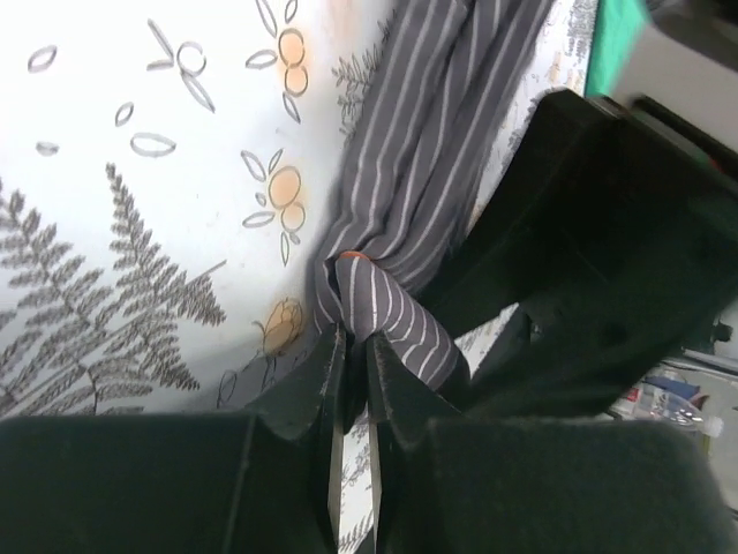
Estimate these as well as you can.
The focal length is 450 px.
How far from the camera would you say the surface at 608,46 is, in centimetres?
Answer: ~37.0 cm
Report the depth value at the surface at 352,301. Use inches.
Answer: ~5.6 in
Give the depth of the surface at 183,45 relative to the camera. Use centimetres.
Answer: ~9.5 cm
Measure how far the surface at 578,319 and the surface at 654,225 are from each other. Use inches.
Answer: ~1.3 in
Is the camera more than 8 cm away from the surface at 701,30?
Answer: yes
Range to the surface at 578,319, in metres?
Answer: ~0.140 m
